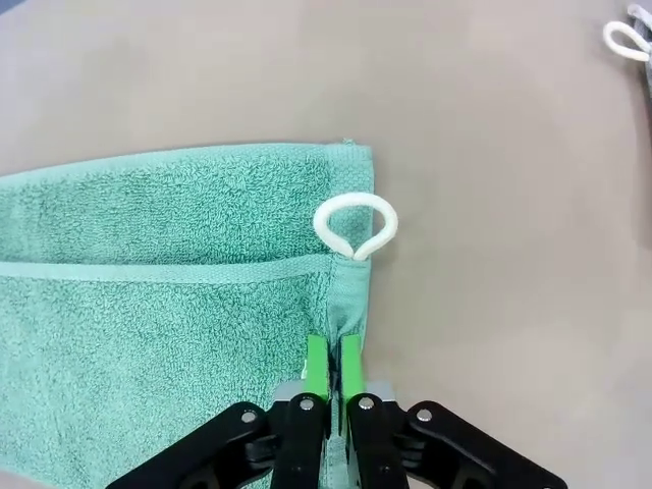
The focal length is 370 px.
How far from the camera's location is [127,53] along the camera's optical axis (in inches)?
5.60

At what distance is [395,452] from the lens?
0.255 ft

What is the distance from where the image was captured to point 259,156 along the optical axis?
0.470 feet

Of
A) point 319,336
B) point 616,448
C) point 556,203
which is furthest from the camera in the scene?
point 616,448

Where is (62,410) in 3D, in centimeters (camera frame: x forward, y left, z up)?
(14.8, 14.1, -8.4)

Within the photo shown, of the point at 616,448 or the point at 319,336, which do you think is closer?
the point at 319,336

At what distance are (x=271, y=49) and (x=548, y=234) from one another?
6.10 inches

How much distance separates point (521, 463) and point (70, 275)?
0.603 feet

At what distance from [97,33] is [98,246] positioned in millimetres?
112

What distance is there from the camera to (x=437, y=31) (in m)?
0.14

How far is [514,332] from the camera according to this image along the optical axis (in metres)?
0.16

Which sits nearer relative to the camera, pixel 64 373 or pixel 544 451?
pixel 64 373

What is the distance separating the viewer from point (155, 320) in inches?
5.65

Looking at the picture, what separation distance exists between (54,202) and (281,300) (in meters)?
0.12

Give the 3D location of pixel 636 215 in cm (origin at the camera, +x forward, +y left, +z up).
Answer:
(15.7, -17.6, 2.1)

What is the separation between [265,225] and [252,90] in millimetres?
60

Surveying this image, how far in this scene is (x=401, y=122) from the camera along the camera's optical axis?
15.0 centimetres

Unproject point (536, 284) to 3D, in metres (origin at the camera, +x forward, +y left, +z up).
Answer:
(0.160, -0.102, -0.016)

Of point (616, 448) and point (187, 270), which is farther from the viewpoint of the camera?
point (616, 448)

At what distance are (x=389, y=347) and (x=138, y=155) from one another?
0.468ft

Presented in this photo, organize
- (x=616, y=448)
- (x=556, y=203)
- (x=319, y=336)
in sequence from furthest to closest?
(x=616, y=448) → (x=556, y=203) → (x=319, y=336)

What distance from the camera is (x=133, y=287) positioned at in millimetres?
142

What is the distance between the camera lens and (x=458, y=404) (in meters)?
0.17
